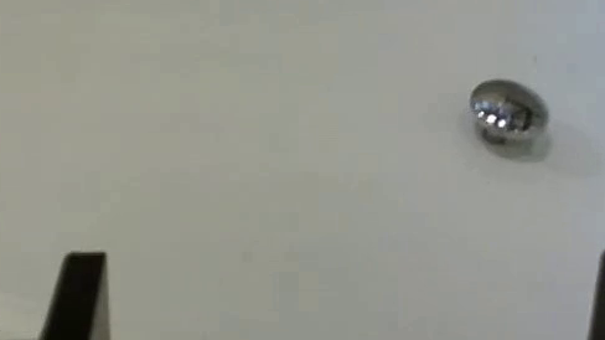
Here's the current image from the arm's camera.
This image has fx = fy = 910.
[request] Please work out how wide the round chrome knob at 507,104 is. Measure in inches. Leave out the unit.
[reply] 1.2
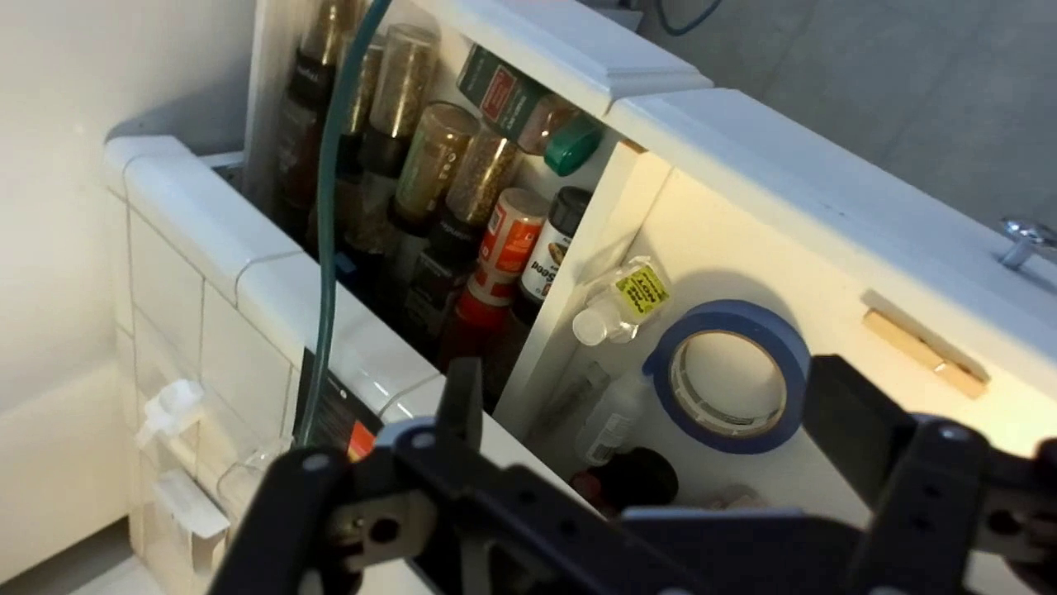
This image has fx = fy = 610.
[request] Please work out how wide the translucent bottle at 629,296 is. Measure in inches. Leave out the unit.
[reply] 1.8
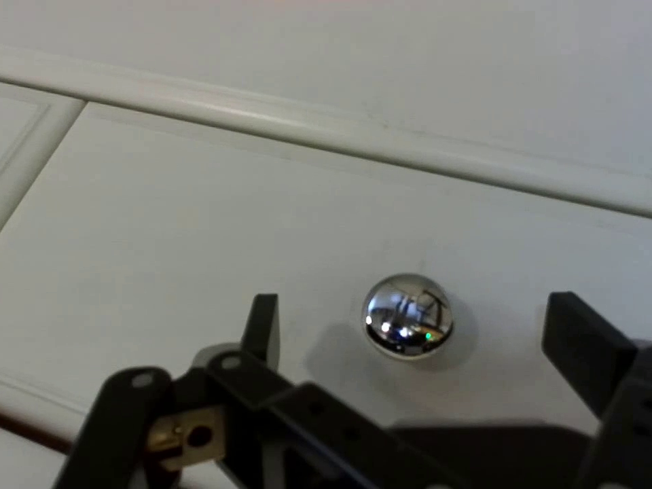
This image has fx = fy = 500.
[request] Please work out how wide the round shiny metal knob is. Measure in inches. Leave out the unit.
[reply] 1.2
